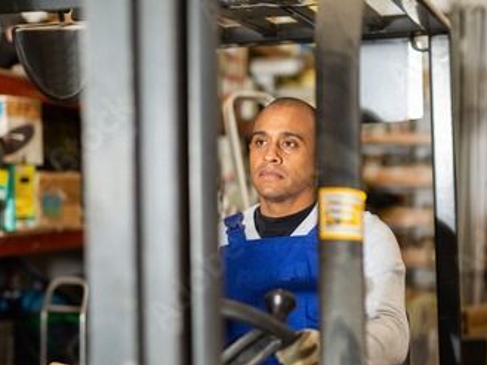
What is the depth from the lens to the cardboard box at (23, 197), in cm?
379.5
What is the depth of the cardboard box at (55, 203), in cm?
412.5
